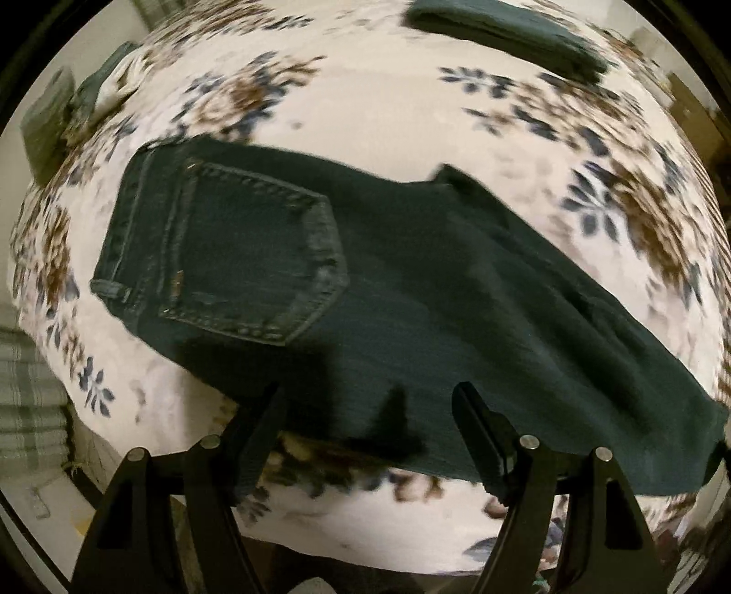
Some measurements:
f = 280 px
depth of point (521, 326): 16.4 centimeters
distance between point (495, 471) and point (527, 162): 28.4 centimeters
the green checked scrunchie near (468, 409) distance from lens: Can't see any green checked scrunchie
